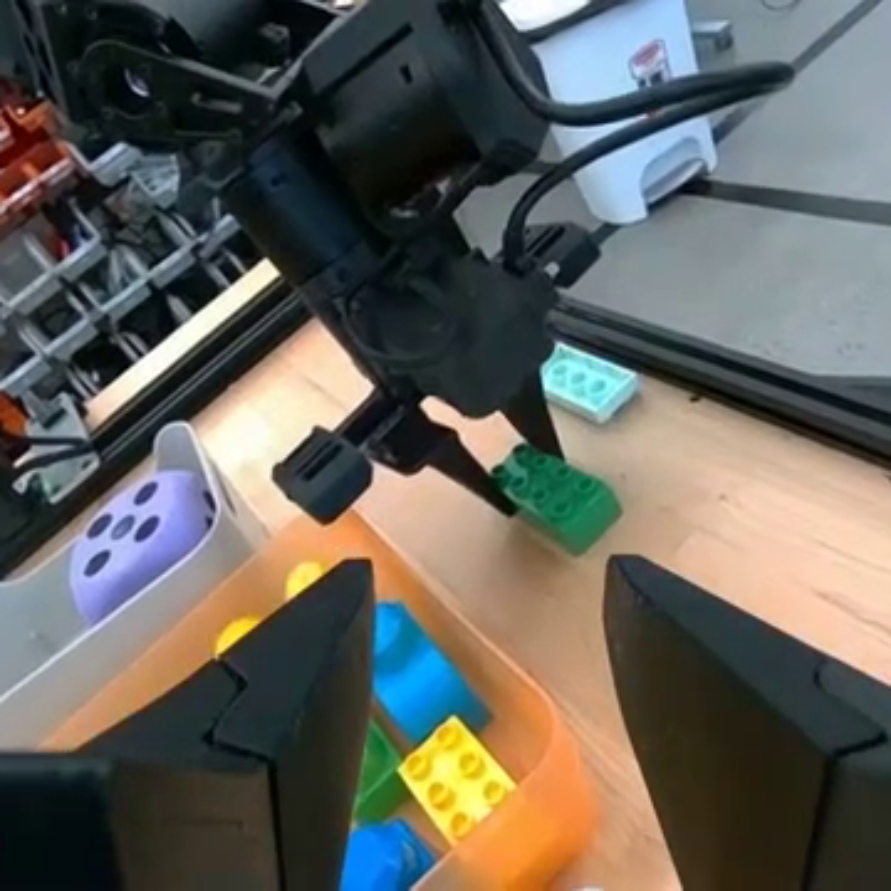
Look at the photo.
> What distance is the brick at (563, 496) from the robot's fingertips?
Around 277 mm.
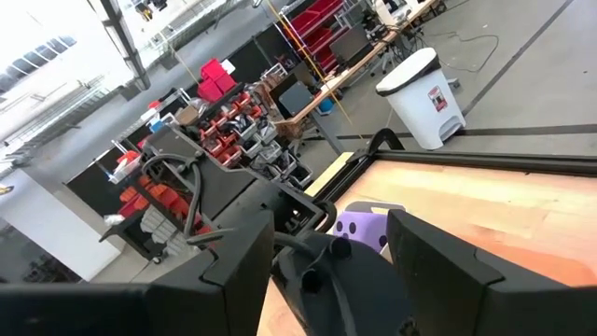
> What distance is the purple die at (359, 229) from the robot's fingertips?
Around 335 mm.
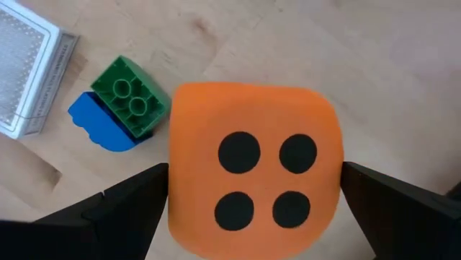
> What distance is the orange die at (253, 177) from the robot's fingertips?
Around 23 mm.
